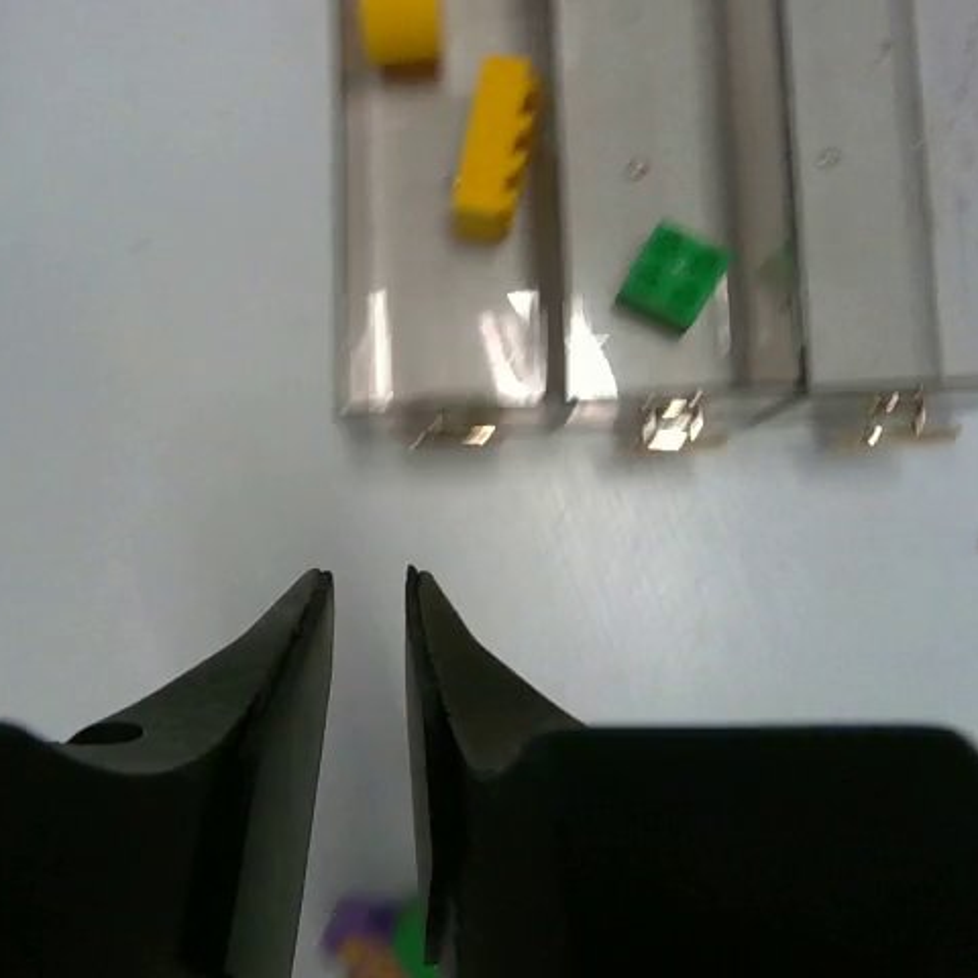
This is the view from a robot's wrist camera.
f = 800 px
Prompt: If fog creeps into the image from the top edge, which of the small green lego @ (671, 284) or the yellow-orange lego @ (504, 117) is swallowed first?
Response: The yellow-orange lego

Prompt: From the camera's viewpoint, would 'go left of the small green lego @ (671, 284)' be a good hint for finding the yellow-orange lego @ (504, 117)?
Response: Yes

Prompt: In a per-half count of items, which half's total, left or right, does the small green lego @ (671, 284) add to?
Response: Right

